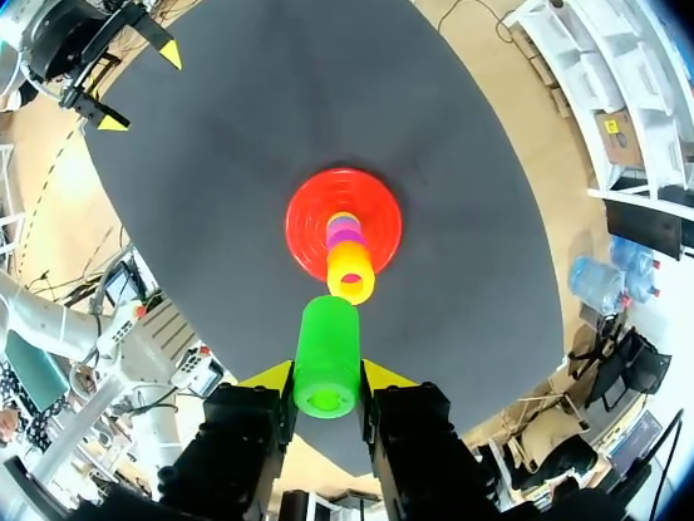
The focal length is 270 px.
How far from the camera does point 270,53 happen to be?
318 mm

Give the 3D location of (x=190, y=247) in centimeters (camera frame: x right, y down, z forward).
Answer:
(-26.9, -2.3, 40.0)

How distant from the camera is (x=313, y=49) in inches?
12.59

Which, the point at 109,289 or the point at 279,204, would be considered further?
the point at 109,289

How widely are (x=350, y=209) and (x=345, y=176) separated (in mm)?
47

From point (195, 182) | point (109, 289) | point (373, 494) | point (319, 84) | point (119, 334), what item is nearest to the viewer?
point (319, 84)

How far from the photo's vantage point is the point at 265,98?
1.120ft

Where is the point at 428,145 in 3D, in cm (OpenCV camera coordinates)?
(12.6, -17.8, 36.8)

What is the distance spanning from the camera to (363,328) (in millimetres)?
447

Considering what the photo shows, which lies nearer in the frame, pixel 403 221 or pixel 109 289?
pixel 403 221

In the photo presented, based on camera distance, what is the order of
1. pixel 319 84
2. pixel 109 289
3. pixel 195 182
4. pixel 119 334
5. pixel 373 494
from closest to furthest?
pixel 319 84, pixel 195 182, pixel 119 334, pixel 109 289, pixel 373 494

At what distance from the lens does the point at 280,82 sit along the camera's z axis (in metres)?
0.335

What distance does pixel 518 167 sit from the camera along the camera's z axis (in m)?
0.375

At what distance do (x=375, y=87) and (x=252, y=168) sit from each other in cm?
22.8

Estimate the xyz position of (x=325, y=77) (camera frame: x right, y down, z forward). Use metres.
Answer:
(-0.029, -0.281, 0.336)

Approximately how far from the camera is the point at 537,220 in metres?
0.400

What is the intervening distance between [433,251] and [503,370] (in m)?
0.346

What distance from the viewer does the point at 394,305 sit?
0.436 m

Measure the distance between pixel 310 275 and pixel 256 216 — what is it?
126 mm

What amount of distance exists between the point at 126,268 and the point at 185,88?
0.860m

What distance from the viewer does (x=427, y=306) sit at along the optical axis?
43.8cm

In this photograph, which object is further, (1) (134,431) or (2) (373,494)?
(2) (373,494)

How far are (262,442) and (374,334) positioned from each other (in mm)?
393
